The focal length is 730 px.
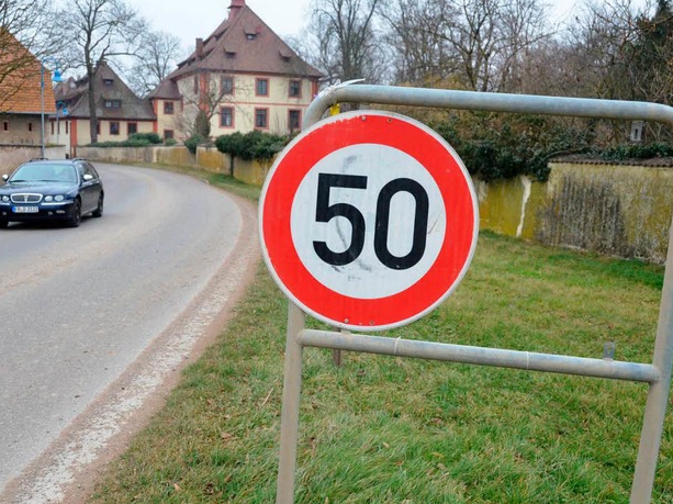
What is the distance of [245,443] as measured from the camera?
13.8 feet

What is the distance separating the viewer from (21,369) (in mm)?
6100

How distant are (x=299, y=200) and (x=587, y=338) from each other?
5796 millimetres

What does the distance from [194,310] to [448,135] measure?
11.9 metres

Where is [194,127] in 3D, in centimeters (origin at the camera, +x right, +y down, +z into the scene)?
(-1169, -1024, 6003)

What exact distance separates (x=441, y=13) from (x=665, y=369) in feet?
89.2

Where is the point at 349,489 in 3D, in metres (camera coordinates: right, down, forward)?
(0.06, 1.17, 3.58)

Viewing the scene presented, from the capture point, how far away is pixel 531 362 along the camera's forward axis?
2161mm

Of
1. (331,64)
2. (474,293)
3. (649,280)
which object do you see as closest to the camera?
(474,293)

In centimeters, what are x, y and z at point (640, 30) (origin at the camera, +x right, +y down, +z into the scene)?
(571, -416, 1367)

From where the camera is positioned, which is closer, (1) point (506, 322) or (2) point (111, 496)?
(2) point (111, 496)

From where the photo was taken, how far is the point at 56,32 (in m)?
24.3

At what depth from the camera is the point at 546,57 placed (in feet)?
79.2

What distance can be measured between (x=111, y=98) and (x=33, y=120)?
40428 millimetres

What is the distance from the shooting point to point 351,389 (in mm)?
5305

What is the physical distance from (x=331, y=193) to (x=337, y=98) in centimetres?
29

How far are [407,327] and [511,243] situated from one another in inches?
355

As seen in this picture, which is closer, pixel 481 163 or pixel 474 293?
pixel 474 293

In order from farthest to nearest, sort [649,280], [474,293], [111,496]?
1. [649,280]
2. [474,293]
3. [111,496]

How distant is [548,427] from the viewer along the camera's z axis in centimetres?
466

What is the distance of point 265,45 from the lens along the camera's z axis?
7088cm

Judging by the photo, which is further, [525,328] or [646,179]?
[646,179]

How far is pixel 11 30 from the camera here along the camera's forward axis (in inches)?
890
